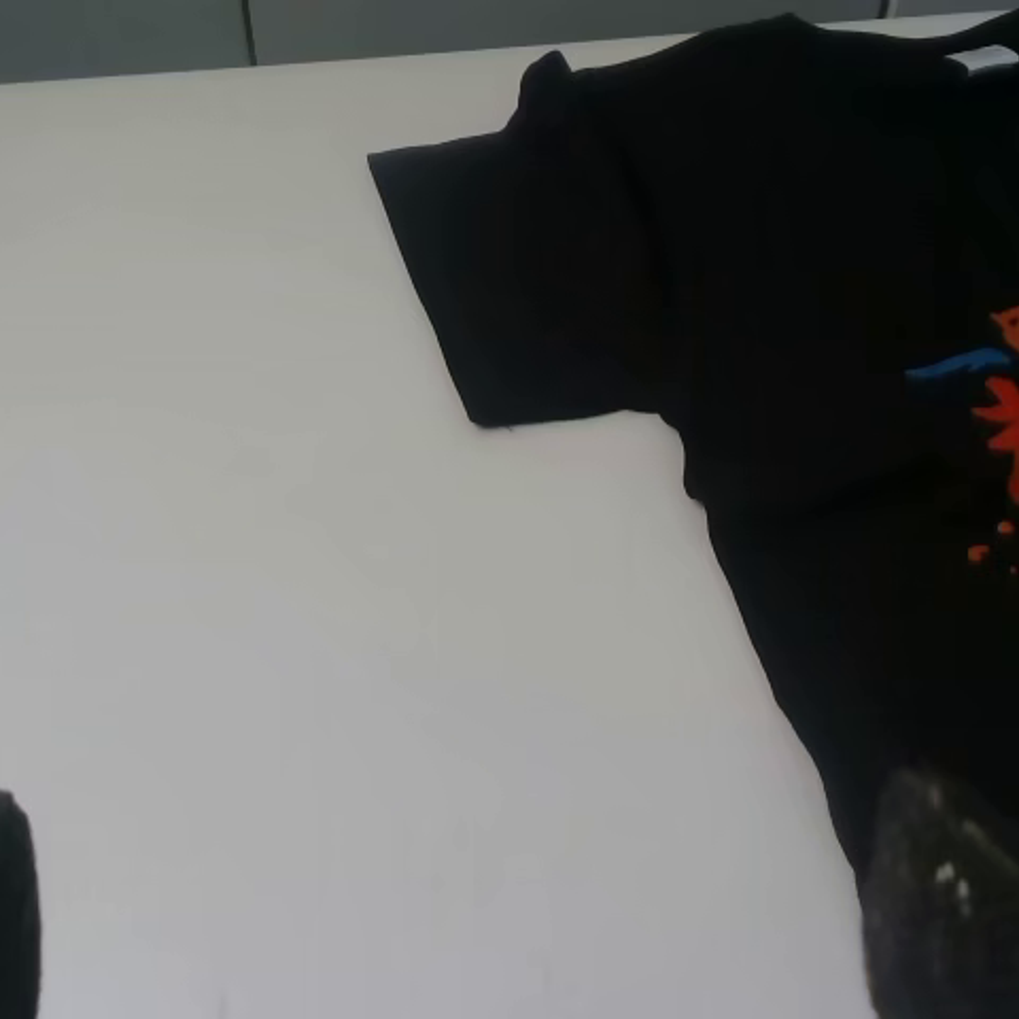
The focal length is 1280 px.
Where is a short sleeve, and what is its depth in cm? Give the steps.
Location: (514, 223)
Endpoints: (422, 302), (638, 218)
Apparent span = sqrt((638 - 422)**2 + (302 - 218)**2) = 232 px
Physical span ~ 10.4 cm
Depth = focal length * physical span / apparent span = 1280 * 10.4 / 232 = 57.4 cm
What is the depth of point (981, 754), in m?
0.408
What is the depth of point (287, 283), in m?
0.558
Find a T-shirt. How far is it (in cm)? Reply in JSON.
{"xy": [780, 234], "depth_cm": 55.8}
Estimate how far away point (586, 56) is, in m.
0.672
